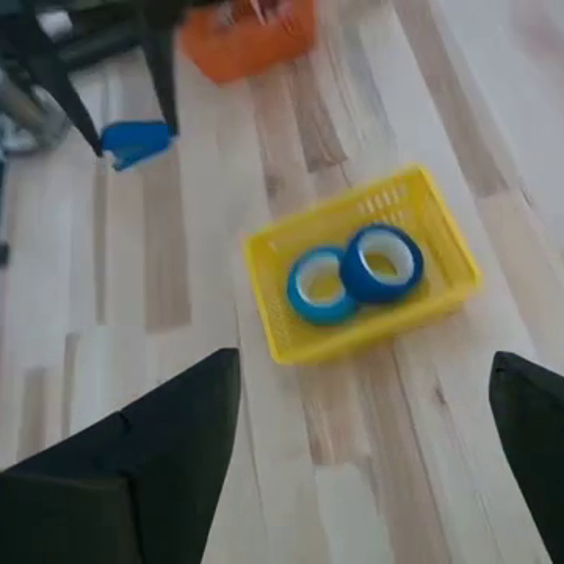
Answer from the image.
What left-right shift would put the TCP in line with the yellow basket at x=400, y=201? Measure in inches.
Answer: I need to move sideways to line up with the yellow basket at x=400, y=201, and the move is 2.1 in to the right.
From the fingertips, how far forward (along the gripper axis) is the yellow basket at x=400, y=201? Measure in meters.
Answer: Depth-wise, along the approach, the yellow basket at x=400, y=201 lies in front of the fingers by 0.307 m.
